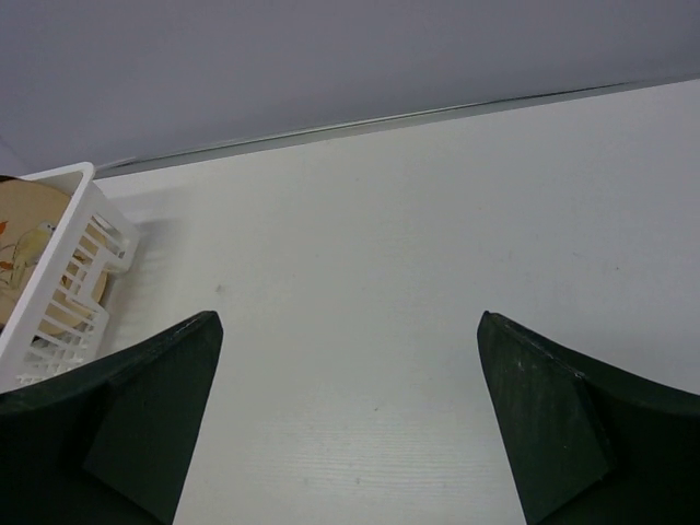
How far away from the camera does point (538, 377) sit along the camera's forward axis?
0.100 meters

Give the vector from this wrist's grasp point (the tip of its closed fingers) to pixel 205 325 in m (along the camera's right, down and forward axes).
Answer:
(-0.044, 0.000, -0.014)

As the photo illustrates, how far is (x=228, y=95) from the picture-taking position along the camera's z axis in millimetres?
671

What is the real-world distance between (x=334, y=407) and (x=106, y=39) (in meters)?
0.589

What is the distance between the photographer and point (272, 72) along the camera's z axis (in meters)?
0.626

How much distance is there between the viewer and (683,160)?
18.54 inches

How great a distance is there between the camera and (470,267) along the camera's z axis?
0.482 metres

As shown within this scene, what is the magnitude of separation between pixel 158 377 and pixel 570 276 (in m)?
0.438

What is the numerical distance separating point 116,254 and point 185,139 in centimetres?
25.5

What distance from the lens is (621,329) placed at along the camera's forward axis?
40.1 cm

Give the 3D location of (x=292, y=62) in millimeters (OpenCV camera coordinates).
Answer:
(-76, -280, 608)

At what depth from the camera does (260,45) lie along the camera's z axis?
588 mm

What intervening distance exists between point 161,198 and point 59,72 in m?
0.239

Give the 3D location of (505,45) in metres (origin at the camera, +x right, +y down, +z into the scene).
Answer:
(0.206, -0.278, 0.552)

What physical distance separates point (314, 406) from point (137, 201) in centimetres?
50.4

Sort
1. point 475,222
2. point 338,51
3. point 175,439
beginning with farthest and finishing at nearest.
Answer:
point 338,51 > point 475,222 > point 175,439

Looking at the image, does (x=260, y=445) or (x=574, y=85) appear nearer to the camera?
(x=260, y=445)

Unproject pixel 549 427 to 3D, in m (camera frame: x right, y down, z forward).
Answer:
(0.045, 0.037, 0.095)

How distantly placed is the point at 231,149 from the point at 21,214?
12.83 inches

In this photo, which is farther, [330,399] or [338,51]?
[338,51]

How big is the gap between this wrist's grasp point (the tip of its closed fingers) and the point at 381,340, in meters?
0.329

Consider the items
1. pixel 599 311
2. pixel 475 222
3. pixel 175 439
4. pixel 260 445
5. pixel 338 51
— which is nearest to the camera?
pixel 175 439

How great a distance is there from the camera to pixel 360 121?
2.229 feet

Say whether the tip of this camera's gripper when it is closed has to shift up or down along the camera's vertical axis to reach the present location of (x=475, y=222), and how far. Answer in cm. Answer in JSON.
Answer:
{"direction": "up", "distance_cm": 6.6}

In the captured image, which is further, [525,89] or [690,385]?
[525,89]

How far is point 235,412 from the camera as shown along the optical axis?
0.477 metres

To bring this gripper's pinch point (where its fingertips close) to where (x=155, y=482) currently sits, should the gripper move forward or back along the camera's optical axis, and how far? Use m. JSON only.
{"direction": "back", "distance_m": 0.047}
